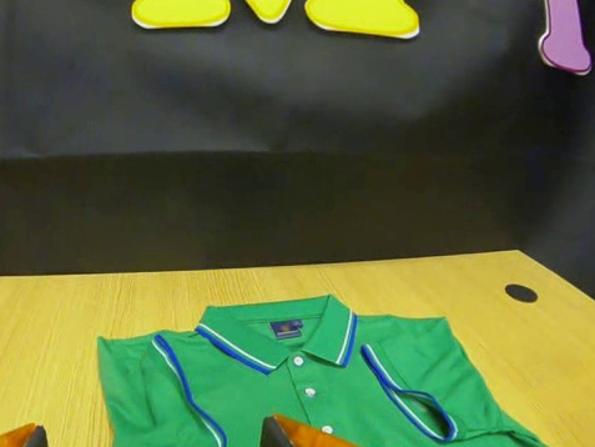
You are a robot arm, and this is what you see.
Work out how far pixel (116, 185) is from the camera's viewpoint. Round it. Spell it out.
Answer: Forty-one centimetres.
farther from camera: pixel (394, 407) or pixel (434, 132)?
Answer: Pixel (434, 132).
Estimate depth: the green polo shirt seen at (241, 396). Round it. Spell it out.
Answer: Thirty centimetres.
